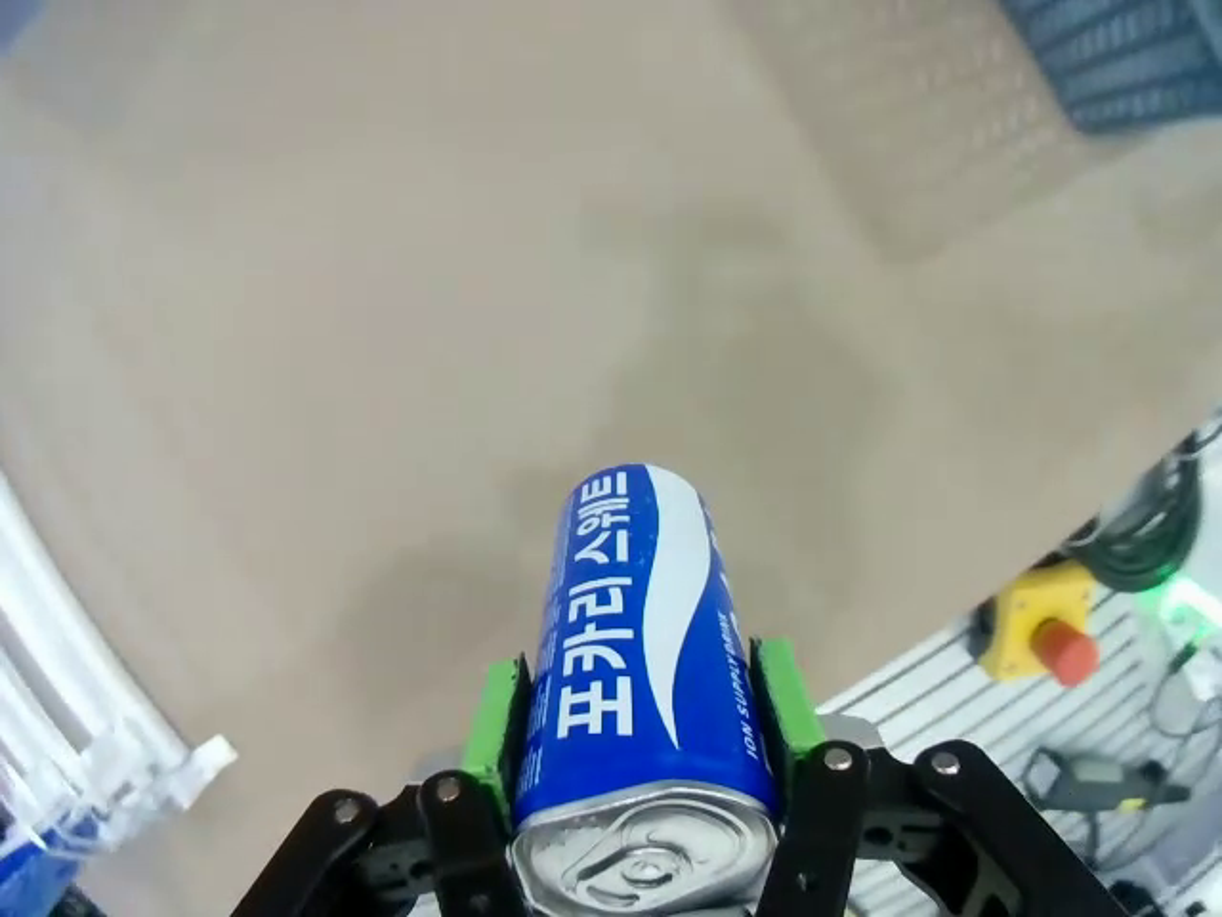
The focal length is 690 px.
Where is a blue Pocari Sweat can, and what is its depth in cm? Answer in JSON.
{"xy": [646, 793], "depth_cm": 10.0}
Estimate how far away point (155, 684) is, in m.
0.325
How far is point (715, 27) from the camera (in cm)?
25.6
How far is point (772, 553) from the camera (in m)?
0.312
